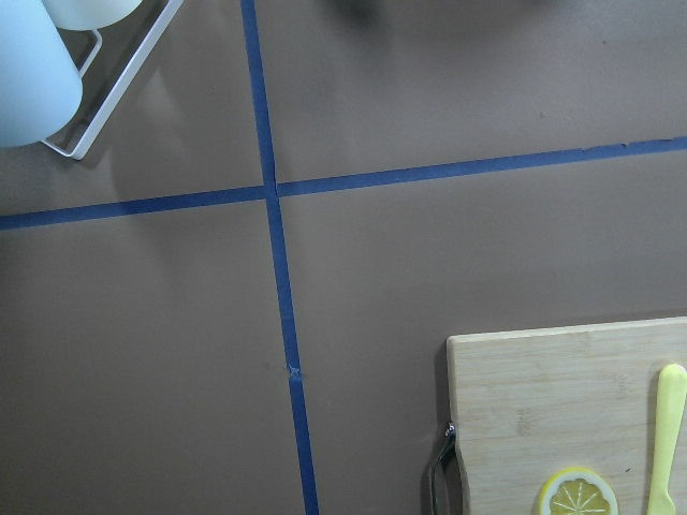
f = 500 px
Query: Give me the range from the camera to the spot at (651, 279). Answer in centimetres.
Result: About 37.9 cm.
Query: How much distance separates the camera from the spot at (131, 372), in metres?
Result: About 0.368 m.
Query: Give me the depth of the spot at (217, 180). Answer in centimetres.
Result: About 36.7 cm.
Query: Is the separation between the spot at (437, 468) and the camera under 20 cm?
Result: No.
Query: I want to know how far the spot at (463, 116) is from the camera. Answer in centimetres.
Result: About 37.2 cm.
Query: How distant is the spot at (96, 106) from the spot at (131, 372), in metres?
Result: About 0.196 m.
